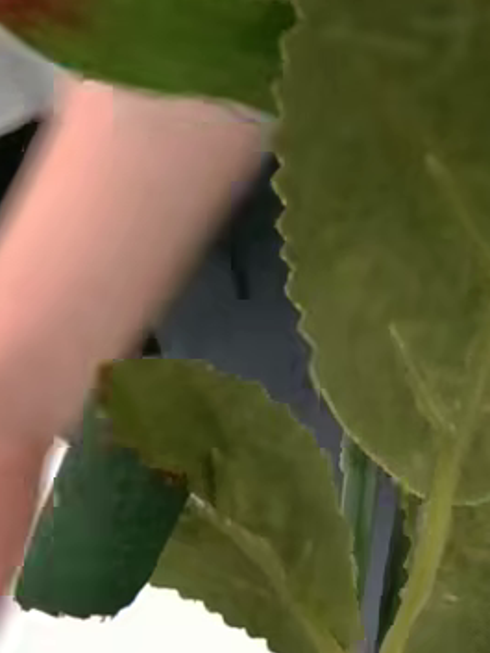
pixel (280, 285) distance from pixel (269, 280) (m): 0.05
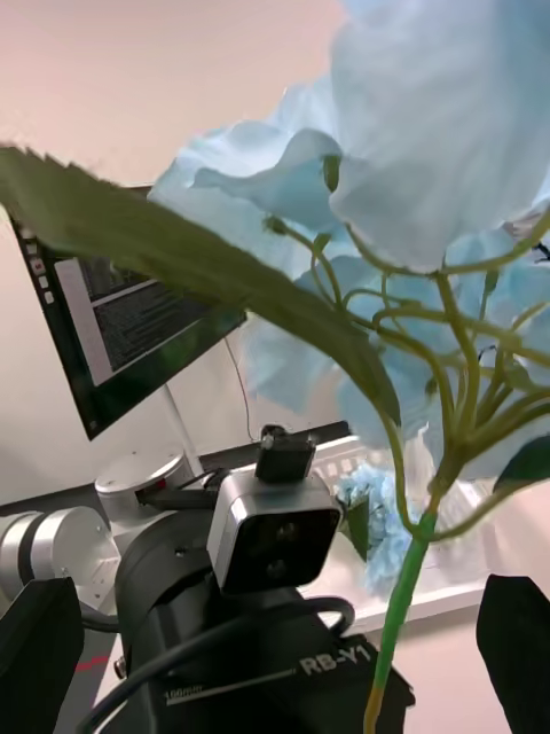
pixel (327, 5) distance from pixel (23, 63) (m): 0.88
